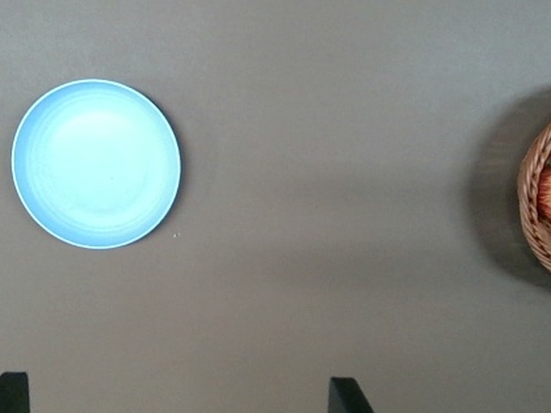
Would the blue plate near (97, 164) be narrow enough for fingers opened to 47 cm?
Yes
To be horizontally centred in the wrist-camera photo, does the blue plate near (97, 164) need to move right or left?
Right
